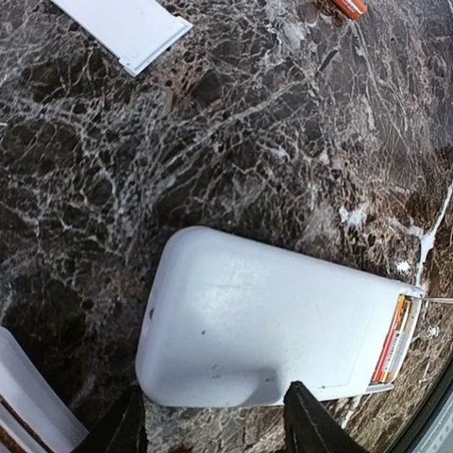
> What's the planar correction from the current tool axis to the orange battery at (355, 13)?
You'd move 6.4 centimeters to the right and 12.9 centimeters up.
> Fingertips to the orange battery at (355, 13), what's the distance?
I estimate 16.5 centimeters.
